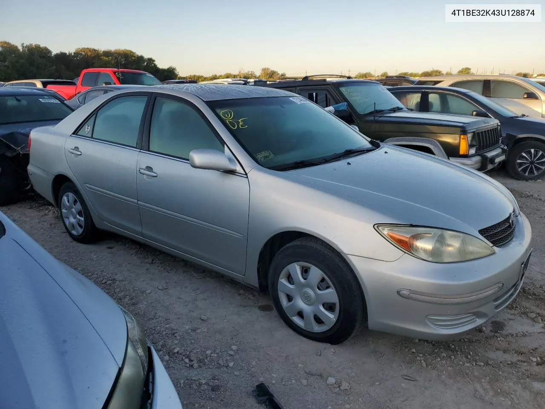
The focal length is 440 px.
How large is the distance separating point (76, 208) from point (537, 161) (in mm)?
7020

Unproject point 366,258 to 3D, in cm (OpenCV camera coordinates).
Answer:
(53, 31, 251)

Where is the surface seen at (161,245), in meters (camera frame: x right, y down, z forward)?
(-0.93, 0.34, 3.73)

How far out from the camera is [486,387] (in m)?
2.52

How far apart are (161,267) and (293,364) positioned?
71.3 inches

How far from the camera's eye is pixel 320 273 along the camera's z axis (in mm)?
2723

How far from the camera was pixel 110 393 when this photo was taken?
142 centimetres

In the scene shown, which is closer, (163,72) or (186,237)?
(186,237)

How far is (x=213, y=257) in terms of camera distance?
10.9 ft

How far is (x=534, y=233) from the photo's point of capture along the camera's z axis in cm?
487

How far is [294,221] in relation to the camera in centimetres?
278

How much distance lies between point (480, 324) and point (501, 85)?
8.51 meters

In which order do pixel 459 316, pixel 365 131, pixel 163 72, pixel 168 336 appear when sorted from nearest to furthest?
pixel 459 316
pixel 168 336
pixel 365 131
pixel 163 72

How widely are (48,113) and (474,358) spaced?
6.51m

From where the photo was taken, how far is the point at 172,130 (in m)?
3.58

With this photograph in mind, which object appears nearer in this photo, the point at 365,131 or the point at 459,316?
the point at 459,316

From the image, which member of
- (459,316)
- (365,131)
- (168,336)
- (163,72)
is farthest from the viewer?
(163,72)

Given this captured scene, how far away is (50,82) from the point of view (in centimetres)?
1496

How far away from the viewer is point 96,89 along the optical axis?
35.2ft

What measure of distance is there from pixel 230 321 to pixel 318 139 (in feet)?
5.20

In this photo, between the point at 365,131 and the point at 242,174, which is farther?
the point at 365,131

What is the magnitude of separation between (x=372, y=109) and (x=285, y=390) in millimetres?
5335

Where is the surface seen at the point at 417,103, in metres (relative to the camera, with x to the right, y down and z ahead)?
(2.62, -1.82, 8.03)
